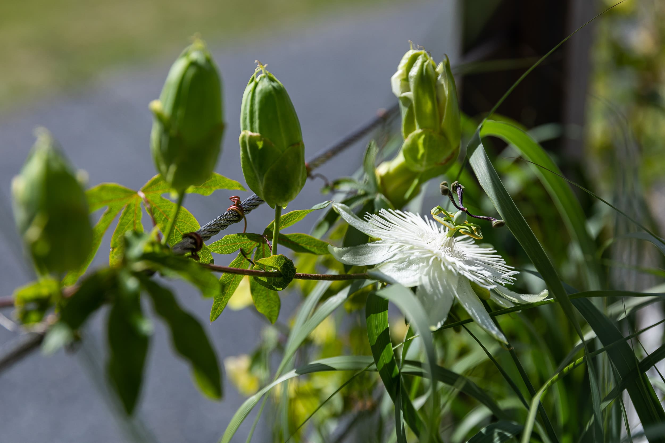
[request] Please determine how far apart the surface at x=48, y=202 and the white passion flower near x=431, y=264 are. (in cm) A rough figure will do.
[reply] 13 centimetres
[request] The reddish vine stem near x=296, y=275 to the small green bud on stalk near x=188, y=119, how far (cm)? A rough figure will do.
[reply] 7 centimetres
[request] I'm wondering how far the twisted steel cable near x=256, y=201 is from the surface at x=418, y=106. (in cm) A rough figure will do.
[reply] 7 centimetres
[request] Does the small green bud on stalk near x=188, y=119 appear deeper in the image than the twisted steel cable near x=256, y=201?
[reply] no
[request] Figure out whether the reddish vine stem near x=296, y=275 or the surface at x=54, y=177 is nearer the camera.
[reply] the surface at x=54, y=177
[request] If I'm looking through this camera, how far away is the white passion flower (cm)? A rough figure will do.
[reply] 24 centimetres
